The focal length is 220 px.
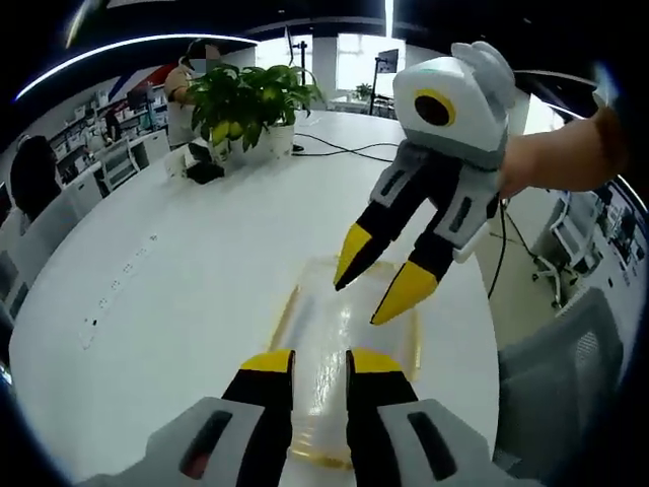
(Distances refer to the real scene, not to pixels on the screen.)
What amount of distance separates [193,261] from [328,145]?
60.5 centimetres

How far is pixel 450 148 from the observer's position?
0.113 meters

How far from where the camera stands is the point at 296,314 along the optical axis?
24.1 cm

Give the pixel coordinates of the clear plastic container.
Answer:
(316, 323)

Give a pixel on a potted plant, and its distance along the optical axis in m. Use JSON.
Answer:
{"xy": [248, 101], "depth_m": 0.412}

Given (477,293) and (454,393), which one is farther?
(477,293)

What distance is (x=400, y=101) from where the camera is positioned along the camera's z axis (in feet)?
0.349

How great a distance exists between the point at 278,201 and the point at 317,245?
0.491 feet

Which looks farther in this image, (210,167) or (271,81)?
(210,167)

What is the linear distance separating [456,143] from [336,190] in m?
0.359

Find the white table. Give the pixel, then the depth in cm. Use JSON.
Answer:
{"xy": [183, 274], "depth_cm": 27.3}

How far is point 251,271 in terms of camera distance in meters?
0.285

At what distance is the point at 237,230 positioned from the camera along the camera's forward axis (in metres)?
0.346

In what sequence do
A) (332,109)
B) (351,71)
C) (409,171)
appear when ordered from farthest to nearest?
1. (351,71)
2. (332,109)
3. (409,171)

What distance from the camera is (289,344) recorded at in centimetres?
21.3

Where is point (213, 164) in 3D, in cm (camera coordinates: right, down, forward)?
(-31.6, -25.4, 53.9)

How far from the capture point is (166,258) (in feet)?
0.964

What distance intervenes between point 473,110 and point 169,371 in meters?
0.344

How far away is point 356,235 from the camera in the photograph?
0.499 ft

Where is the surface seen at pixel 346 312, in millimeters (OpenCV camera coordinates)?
(30, 72, 244)
